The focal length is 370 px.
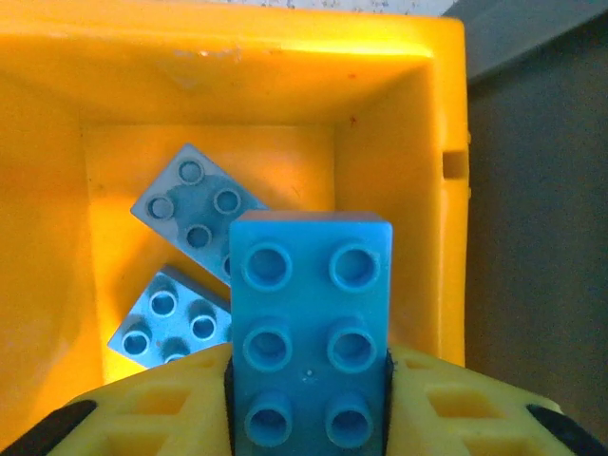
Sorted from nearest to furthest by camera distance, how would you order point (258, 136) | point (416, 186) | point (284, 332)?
point (284, 332) < point (416, 186) < point (258, 136)

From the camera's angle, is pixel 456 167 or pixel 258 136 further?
pixel 258 136

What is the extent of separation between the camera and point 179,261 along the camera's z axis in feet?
0.48

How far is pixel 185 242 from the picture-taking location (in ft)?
0.42

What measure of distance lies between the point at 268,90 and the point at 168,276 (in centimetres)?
7.3

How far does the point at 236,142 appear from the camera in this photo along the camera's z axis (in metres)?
0.15

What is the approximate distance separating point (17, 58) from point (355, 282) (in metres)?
0.08

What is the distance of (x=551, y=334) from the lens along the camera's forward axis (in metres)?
0.08

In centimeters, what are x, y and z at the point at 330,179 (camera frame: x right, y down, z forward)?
(1.1, -2.1, 15.9)

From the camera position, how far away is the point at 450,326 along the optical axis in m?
0.09

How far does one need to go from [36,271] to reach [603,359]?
0.13 metres

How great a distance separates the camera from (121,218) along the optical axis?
0.14m

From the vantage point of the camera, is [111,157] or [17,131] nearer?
[17,131]

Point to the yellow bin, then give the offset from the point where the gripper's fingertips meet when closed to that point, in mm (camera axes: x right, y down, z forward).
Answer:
(399, 171), offset (26, -50, 12)

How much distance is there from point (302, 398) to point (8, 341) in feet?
0.23

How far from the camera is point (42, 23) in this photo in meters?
0.07

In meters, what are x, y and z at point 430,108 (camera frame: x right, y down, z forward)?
(0.031, -0.029, 0.089)

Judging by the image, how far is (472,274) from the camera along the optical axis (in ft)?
0.33
